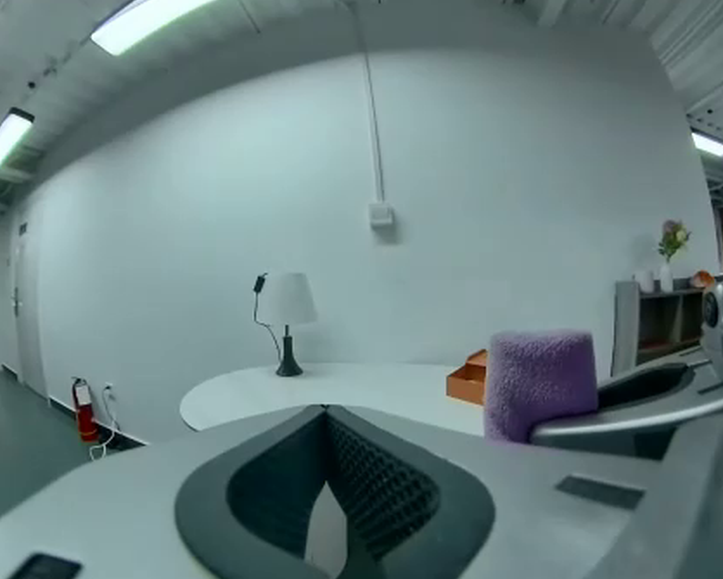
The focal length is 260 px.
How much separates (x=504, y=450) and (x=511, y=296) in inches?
42.65

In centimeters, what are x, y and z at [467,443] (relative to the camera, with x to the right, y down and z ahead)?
(3.3, 4.7, 7.3)

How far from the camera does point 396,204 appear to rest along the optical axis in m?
1.04

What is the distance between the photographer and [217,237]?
1.11 metres

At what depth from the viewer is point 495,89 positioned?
992mm

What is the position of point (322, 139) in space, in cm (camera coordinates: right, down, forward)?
(-16.2, -67.8, 106.4)

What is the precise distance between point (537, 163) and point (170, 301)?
6.121 feet

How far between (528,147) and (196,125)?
1.69m

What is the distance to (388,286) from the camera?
41.03 inches

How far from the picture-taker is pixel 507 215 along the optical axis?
99.6 centimetres

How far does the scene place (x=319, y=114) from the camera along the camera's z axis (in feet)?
3.49

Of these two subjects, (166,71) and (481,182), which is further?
(166,71)

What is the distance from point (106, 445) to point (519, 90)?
3.19 metres

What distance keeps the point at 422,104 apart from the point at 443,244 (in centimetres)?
64.8

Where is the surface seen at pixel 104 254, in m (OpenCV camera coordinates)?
(-1.637, -0.212, 1.205)

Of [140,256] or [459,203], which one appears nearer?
[459,203]

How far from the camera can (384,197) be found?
3.419ft

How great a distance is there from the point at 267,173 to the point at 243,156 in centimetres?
18.1

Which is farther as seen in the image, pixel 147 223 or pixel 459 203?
pixel 147 223

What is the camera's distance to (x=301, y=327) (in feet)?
3.53

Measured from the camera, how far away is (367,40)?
1.04 m
